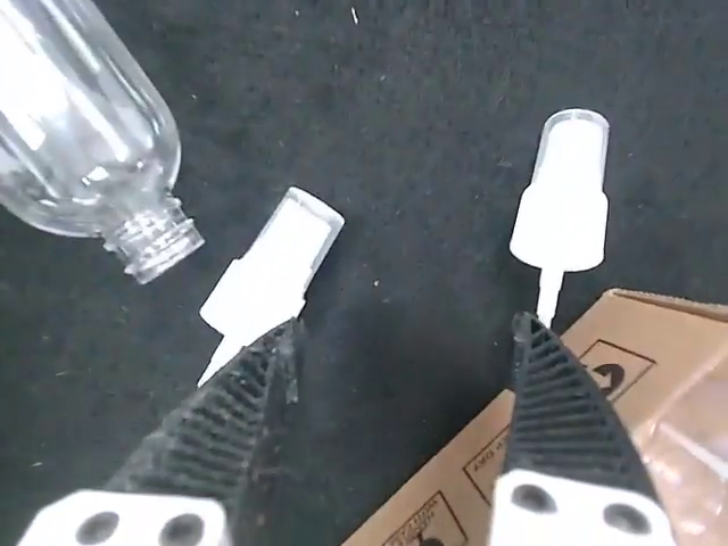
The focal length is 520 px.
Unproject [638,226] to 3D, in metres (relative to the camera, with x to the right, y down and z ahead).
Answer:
(0.088, -0.012, 0.162)

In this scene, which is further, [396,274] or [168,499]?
[396,274]

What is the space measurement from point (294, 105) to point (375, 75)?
0.024m

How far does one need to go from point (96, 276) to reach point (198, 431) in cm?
6.8

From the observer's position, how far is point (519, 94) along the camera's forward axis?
0.150 metres

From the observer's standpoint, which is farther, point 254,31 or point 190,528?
point 254,31

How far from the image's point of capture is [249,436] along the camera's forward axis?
9.3 centimetres

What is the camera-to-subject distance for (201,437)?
0.092 meters

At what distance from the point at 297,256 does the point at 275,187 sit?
2.3 centimetres

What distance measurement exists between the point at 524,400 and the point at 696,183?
111 millimetres

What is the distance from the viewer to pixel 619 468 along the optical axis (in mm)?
82

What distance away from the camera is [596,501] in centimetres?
7.5

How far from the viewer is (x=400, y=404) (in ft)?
0.516

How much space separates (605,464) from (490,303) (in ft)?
0.255

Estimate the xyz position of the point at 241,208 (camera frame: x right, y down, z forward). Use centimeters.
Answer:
(-3.2, -1.6, 14.3)

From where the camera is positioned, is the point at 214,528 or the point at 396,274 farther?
the point at 396,274

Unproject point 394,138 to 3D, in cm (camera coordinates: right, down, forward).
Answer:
(1.0, -3.6, 14.6)

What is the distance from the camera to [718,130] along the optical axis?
0.533ft

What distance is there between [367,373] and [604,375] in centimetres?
6.5

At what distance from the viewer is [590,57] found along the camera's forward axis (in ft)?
0.500

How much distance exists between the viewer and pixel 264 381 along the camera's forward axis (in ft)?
0.350
